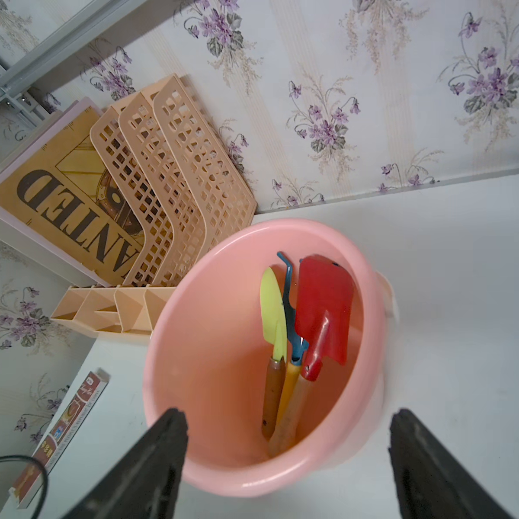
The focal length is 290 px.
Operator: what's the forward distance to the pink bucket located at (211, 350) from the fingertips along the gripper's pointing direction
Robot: Approximately 18.5 cm.
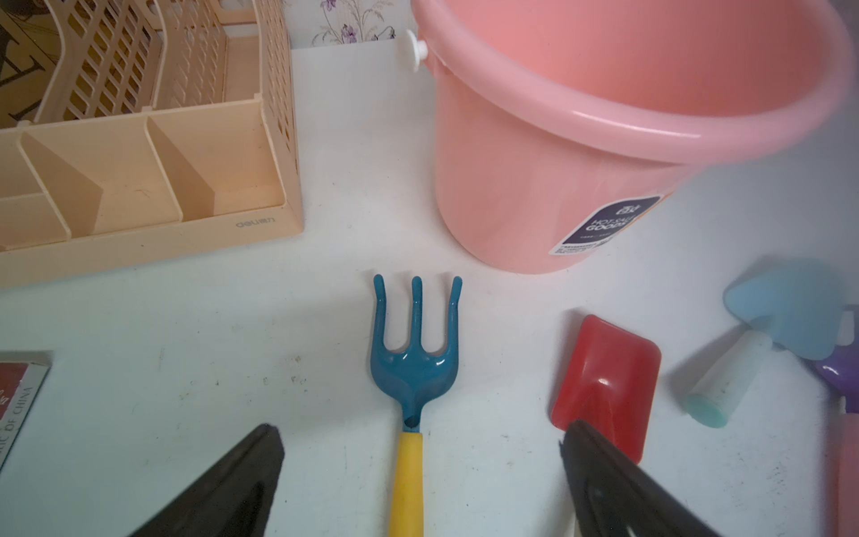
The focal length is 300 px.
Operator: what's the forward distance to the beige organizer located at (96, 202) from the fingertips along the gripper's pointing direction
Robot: Approximately 19.0 cm.
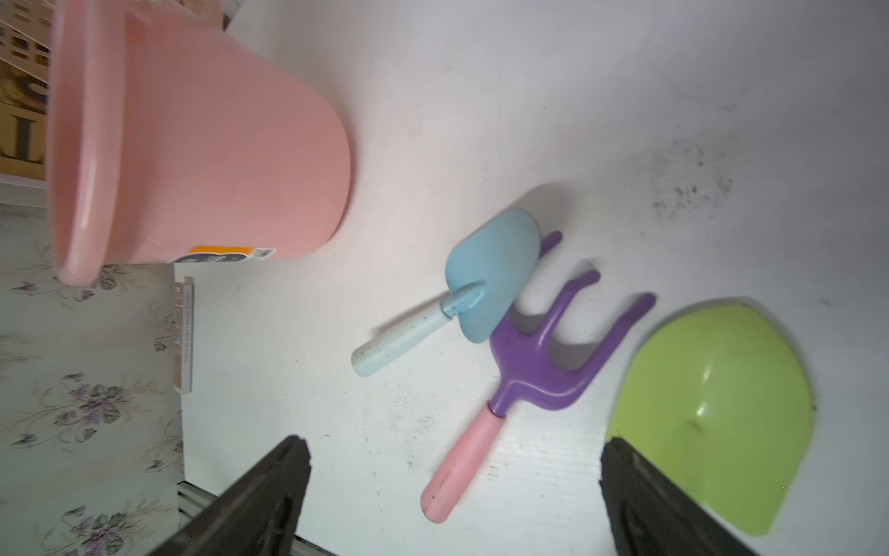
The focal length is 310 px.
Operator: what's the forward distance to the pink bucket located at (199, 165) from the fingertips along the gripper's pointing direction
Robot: Approximately 14.9 cm.
